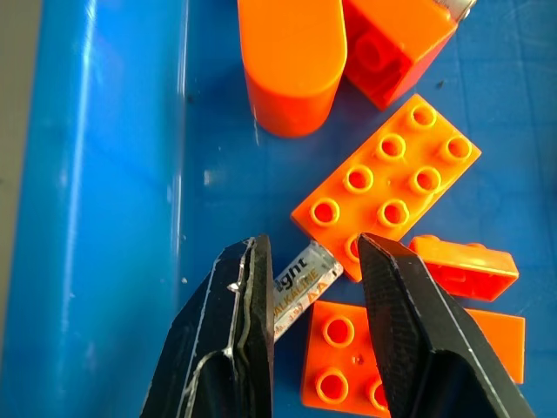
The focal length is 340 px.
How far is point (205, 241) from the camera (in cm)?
11.9
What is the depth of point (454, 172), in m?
0.110
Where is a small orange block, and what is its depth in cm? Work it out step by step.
Position in the image: (397, 174)
Endpoints: (325, 247), (448, 122)
Size in the image = √((448 − 325)² + (247 − 122)²) = 175 px
Actual size ≈ 5.8 cm
Distance = focal length × actual size ÷ size in the image = 340 × 5.8 ÷ 175 = 11.3 cm
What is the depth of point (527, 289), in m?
0.118
